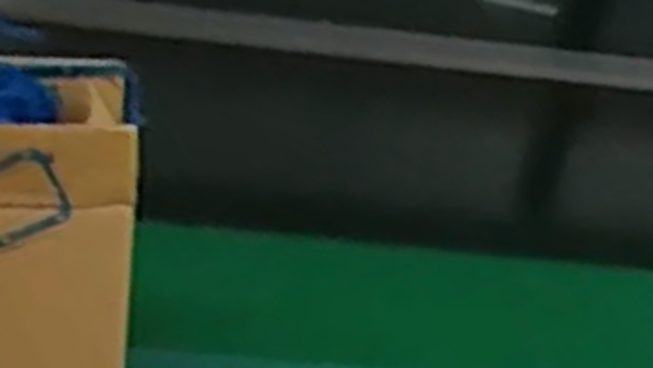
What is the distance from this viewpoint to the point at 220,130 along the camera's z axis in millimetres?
1705

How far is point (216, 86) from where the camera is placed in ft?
5.239

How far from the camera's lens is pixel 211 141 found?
1.704 meters

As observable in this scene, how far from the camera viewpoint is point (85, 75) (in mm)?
582

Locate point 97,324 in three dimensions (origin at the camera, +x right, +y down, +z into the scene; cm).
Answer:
(-10.1, 6.2, 56.0)

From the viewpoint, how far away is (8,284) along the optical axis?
0.541 metres

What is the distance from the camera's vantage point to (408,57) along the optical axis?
104.4 centimetres

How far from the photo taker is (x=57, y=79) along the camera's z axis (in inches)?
22.83

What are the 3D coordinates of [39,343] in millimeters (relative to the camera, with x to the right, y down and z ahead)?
(-127, 70, 556)

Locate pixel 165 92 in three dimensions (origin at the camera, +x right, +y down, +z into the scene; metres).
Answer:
(-0.203, -0.115, 1.610)

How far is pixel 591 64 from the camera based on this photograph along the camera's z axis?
3.465 ft

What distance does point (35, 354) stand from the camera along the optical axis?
55.9 cm
